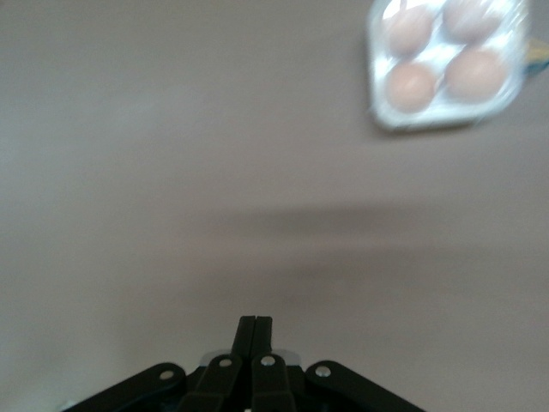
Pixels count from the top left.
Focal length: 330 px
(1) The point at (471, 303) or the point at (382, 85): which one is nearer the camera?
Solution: The point at (382, 85) is nearer.
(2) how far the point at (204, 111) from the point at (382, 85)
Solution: About 19.1 centimetres apart.
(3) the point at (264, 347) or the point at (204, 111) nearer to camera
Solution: Should be the point at (264, 347).
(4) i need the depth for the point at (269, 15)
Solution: Estimated at 32.0 centimetres.
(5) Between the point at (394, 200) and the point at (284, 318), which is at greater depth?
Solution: I think the point at (284, 318).
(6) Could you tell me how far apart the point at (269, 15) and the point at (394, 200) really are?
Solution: About 21.6 centimetres apart.
